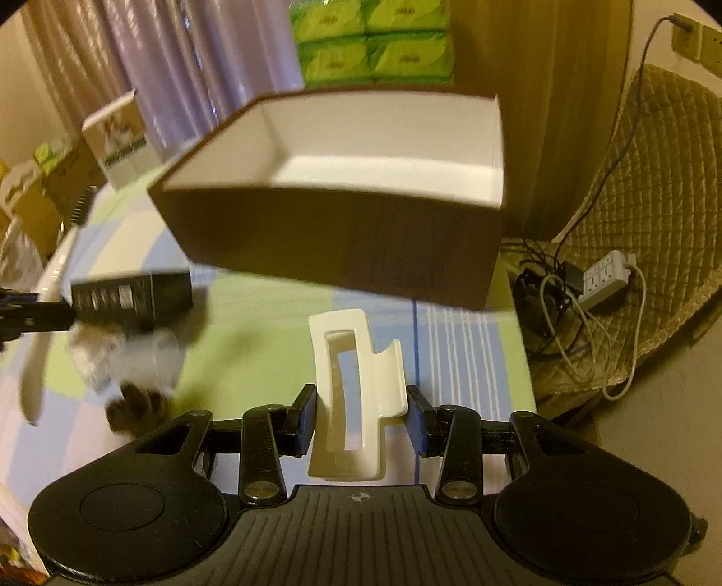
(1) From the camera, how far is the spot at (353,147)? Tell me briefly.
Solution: 454 millimeters or so.
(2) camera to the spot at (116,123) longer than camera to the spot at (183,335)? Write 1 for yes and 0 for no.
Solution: 1
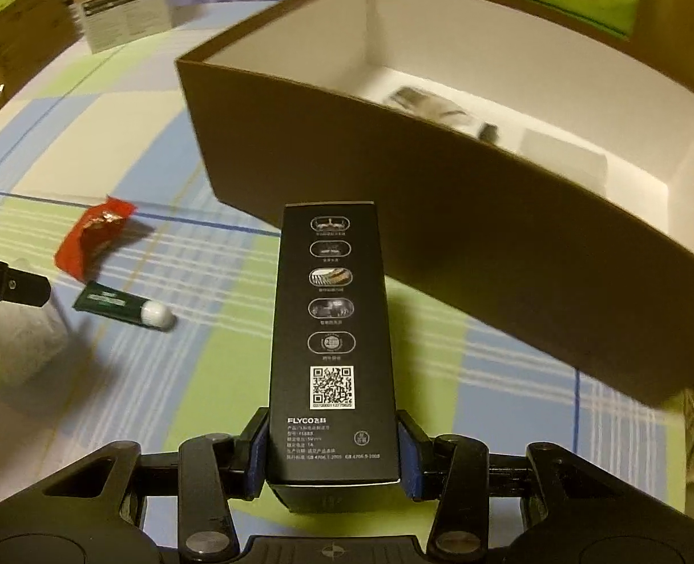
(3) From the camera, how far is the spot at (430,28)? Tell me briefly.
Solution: 355 millimeters or so.
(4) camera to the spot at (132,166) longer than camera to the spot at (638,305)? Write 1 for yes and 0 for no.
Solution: 1
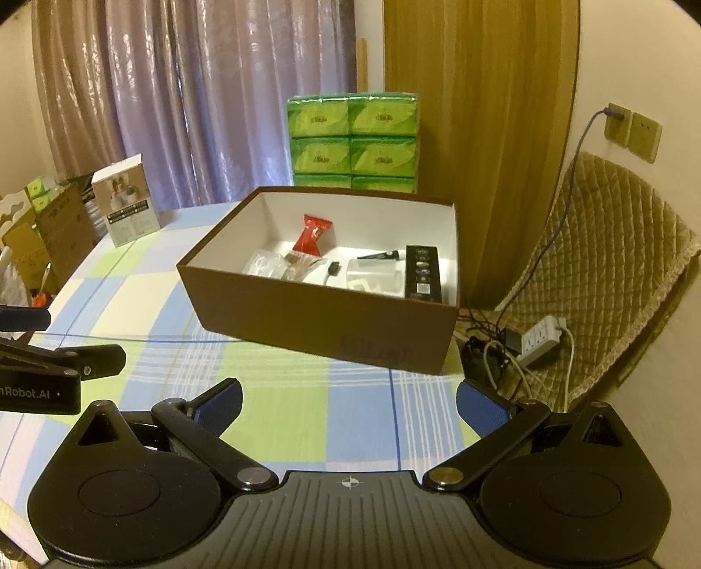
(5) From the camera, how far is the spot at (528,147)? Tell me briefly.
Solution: 687 millimeters or so.
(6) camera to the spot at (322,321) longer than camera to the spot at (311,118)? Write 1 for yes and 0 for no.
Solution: 0
